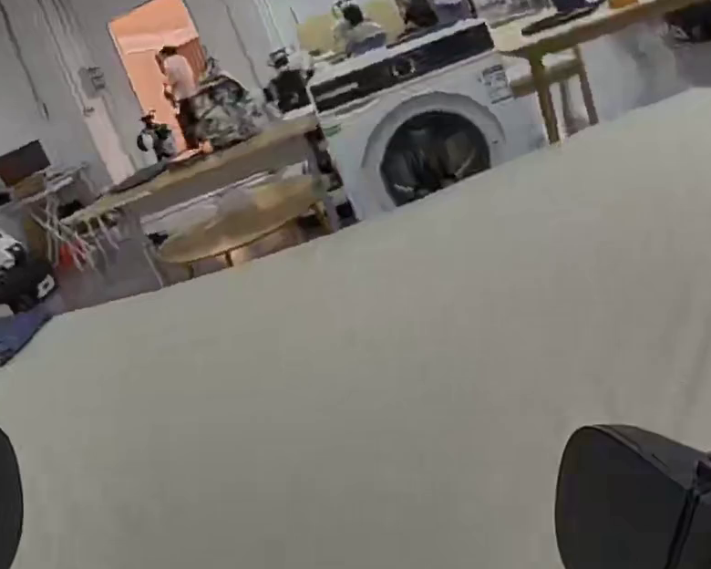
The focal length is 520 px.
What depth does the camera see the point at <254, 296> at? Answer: Close to 98.5 cm.
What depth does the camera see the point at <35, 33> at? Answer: Close to 497.5 cm.
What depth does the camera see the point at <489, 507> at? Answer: Close to 42.8 cm.
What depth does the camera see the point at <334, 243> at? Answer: Close to 109.2 cm.
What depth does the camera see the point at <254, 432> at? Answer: Close to 62.4 cm.
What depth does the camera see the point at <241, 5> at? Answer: Close to 559.5 cm.
